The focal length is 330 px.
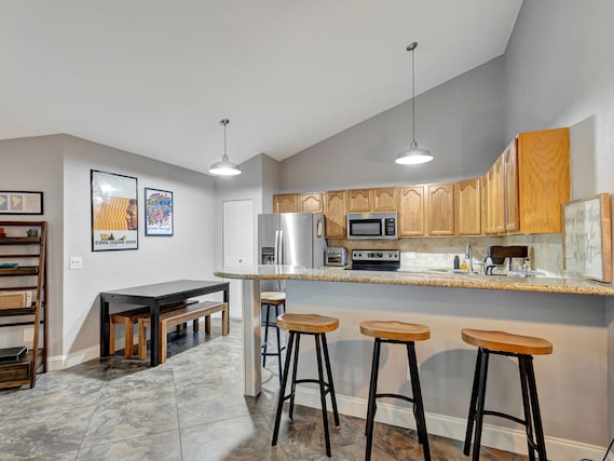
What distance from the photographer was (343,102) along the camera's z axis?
4.49 m

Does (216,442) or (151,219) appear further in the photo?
(151,219)

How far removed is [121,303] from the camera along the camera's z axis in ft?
12.2

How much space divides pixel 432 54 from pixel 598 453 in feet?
12.9

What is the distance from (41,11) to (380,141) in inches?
169

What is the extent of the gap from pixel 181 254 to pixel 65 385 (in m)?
2.29

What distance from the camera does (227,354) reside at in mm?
3747

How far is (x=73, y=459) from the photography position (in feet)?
6.34

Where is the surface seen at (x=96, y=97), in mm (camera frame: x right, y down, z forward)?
(-1860, -1173, 2875)

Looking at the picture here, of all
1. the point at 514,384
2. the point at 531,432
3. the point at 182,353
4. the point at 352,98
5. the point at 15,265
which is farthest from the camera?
the point at 352,98

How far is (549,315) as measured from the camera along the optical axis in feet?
6.61

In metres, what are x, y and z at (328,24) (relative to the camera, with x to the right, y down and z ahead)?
(0.18, -1.79, 2.91)

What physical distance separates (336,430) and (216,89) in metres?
3.12

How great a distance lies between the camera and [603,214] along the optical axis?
6.11 ft

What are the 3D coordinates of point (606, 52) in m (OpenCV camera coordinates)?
(1.66, -0.99, 1.93)

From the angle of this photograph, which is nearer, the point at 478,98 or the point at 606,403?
the point at 606,403

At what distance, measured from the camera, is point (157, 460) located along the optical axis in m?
1.94

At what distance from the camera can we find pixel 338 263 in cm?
511

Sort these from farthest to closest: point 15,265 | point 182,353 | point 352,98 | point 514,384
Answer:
point 352,98 > point 182,353 > point 15,265 > point 514,384

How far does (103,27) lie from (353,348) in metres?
2.84

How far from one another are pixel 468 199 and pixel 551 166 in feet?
6.80

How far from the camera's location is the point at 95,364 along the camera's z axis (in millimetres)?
3418
